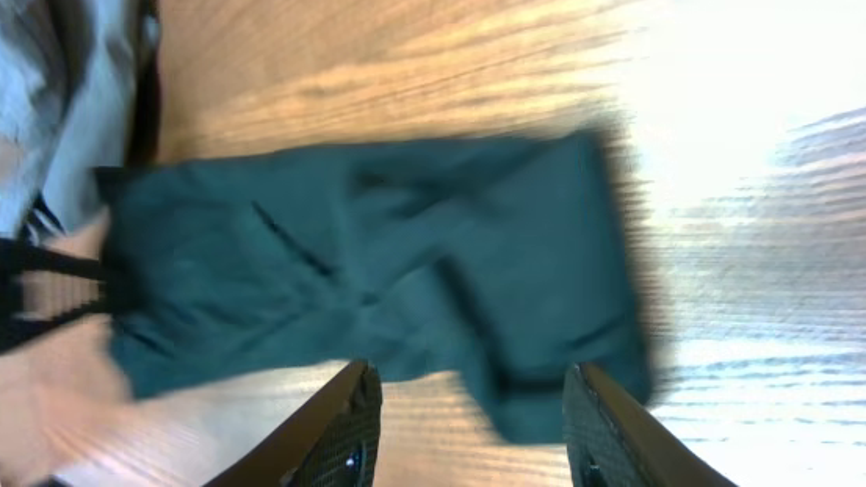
The Euclidean distance from the gripper fingertips to the grey garment at pixel x=55, y=85 is 445 mm.
The Euclidean distance from the gripper fingertips to the black cloth at pixel x=417, y=254 is 188 mm.
